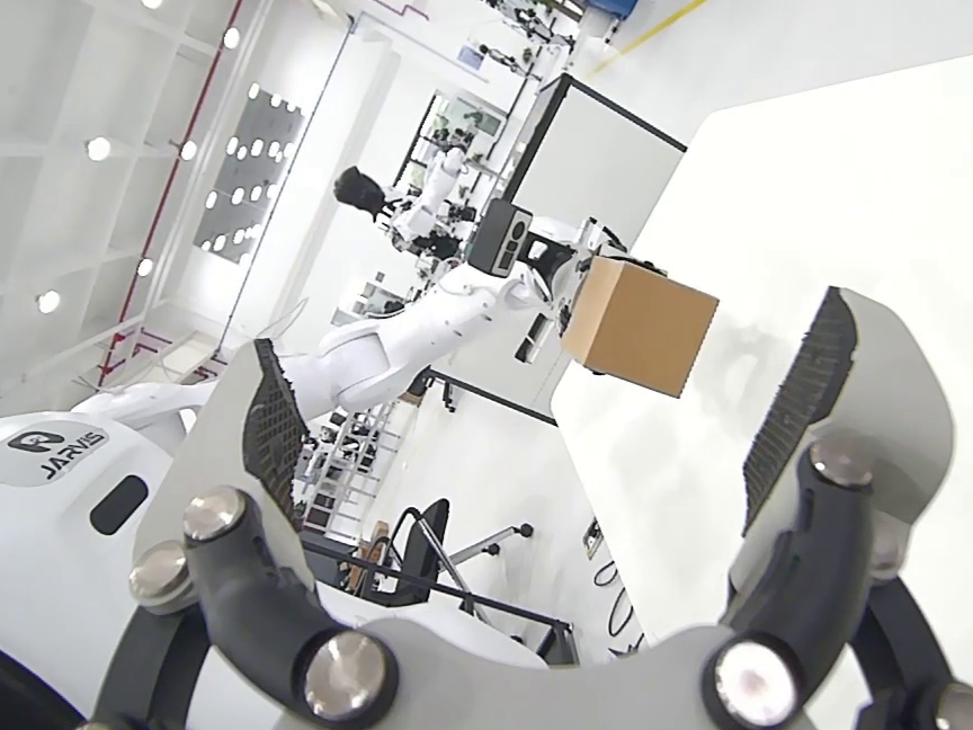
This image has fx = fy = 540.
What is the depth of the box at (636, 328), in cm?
39.8
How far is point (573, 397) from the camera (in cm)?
93.1
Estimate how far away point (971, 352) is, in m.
0.339
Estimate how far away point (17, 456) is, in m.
0.370
